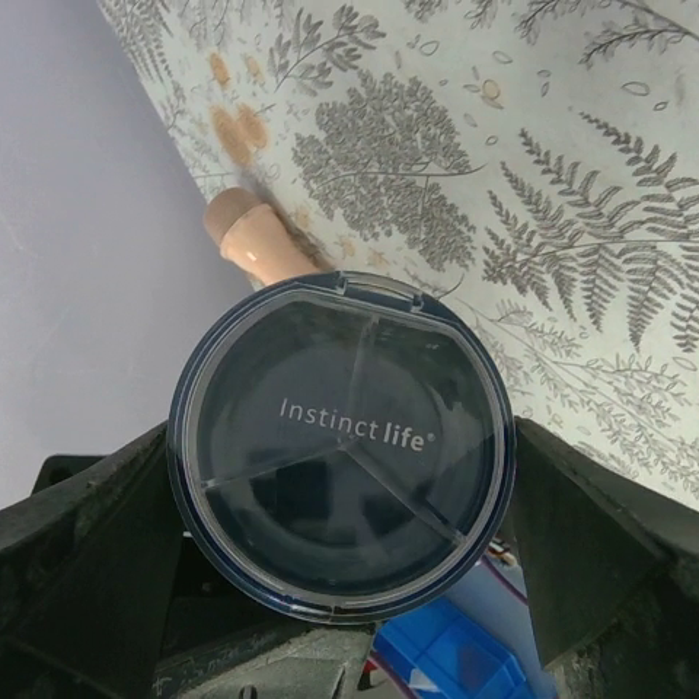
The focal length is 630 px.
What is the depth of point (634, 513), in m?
0.088
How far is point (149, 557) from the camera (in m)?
0.115
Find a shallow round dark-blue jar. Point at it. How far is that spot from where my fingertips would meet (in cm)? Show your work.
Where the fingertips would meet: pixel (349, 434), depth ≈ 14.9 cm
Shallow round dark-blue jar: pixel (341, 437), depth ≈ 13.5 cm
Ahead = object depth - fingertip depth = 13.5 - 14.9 = -1.4 cm
Right of the fingertips ≈ -0.2 cm
Down from the fingertips ≈ -0.1 cm
Total distance = √(ahead² + right² + down²) = √((-1.4)² + (-0.2)² + (-0.1)²) = 1.4 cm
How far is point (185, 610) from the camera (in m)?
0.193
